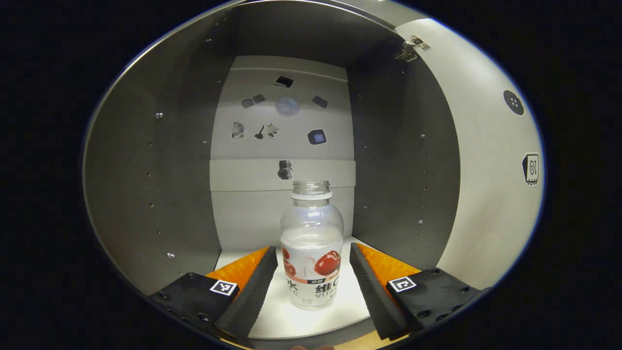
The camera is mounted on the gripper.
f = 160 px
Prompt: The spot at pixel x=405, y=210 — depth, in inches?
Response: Around 10.0 inches

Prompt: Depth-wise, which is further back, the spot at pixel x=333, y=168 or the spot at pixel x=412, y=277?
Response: The spot at pixel x=333, y=168

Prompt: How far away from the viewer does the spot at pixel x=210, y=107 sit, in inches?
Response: Around 9.5 inches

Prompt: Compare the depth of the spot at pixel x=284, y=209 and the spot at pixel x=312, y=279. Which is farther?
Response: The spot at pixel x=284, y=209

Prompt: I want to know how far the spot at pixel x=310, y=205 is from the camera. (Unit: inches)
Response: Around 5.5 inches

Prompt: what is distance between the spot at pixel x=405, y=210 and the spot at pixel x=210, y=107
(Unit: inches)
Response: Around 17.8 inches

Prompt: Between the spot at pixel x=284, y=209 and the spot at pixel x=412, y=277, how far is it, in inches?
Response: Around 12.4 inches

